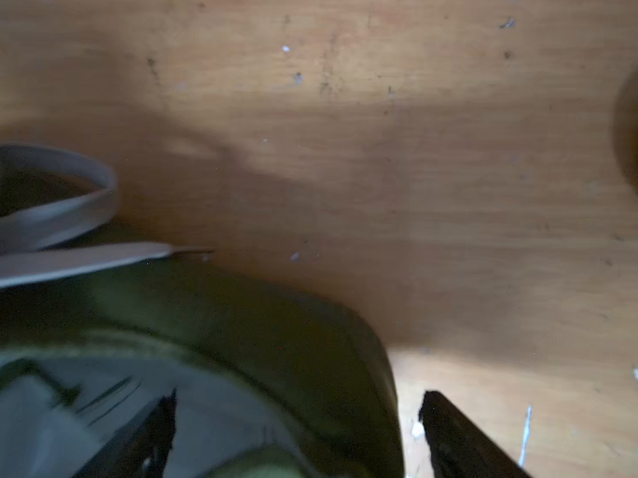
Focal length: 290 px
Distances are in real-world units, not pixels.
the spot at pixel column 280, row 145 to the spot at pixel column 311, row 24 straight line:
5.2cm.
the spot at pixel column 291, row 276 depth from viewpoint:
13.6cm.
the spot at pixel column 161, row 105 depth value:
14.1cm.
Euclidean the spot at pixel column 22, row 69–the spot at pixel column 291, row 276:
18.8cm.
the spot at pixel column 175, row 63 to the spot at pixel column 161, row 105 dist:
2.0cm.
